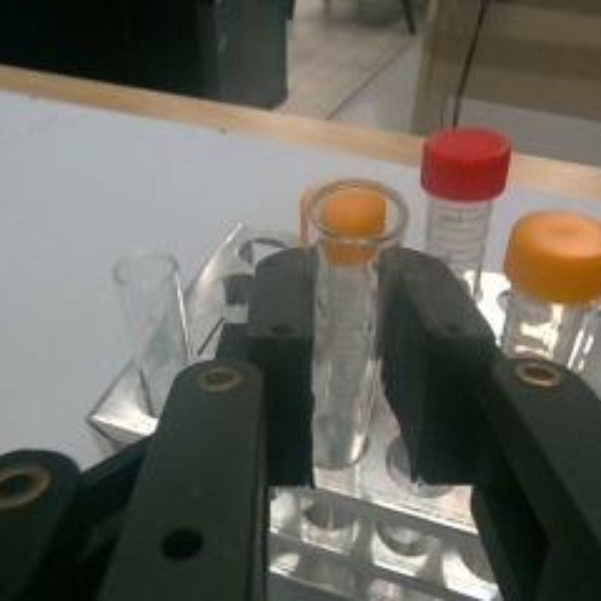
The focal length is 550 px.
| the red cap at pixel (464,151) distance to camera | 12.8 cm |
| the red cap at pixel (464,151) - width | 2.0 cm |
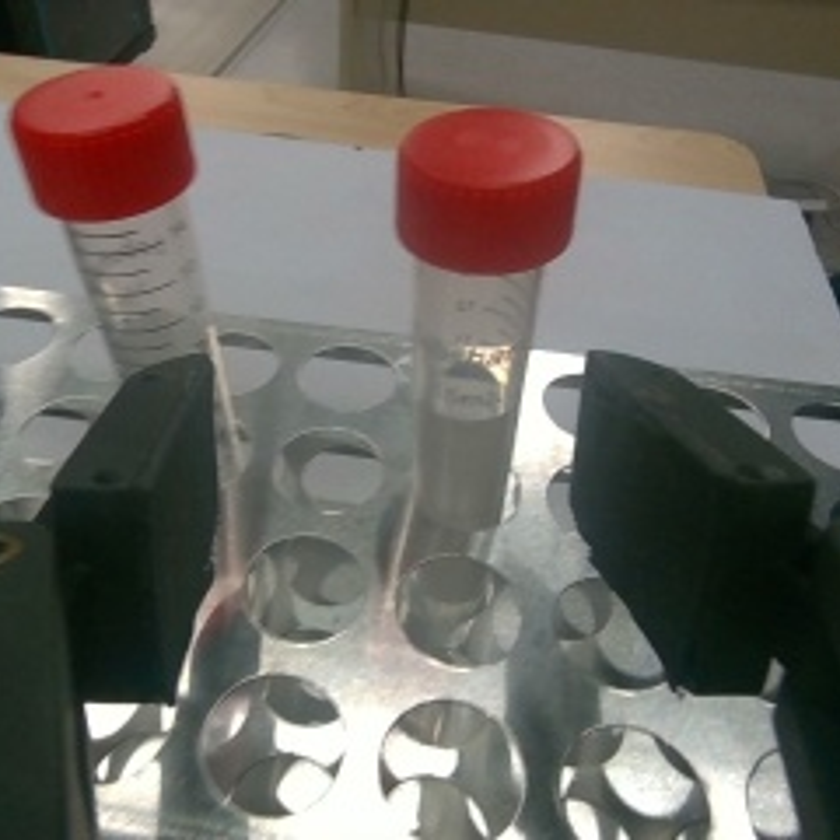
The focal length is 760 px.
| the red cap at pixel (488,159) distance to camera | 8.4 cm |
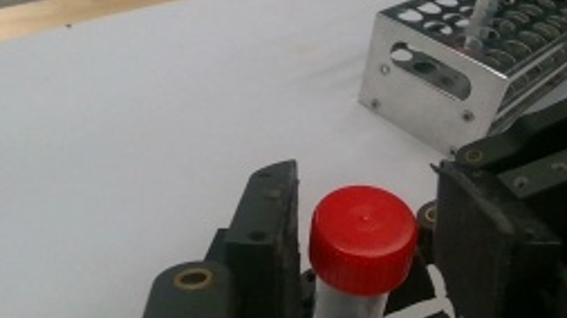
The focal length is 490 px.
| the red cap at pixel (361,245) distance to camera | 9.6 cm |
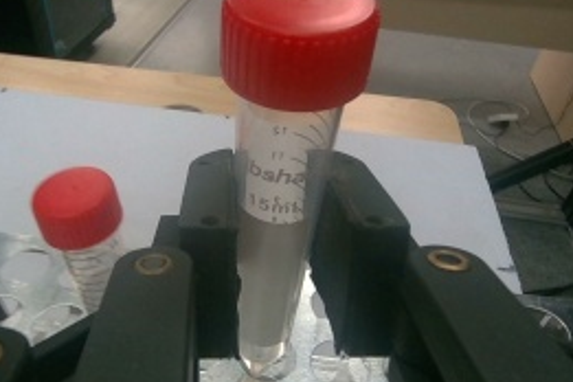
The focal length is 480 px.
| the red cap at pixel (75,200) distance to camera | 11.6 cm |
